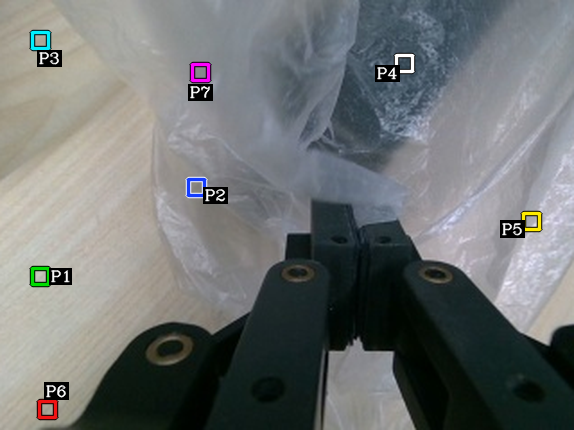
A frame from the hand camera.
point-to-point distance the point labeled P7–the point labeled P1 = 88 millimetres.
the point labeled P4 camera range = 136 millimetres.
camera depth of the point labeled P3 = 167 millimetres.
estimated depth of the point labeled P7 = 130 millimetres.
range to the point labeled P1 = 138 millimetres.
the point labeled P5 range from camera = 148 millimetres.
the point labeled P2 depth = 149 millimetres.
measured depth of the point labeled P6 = 127 millimetres.
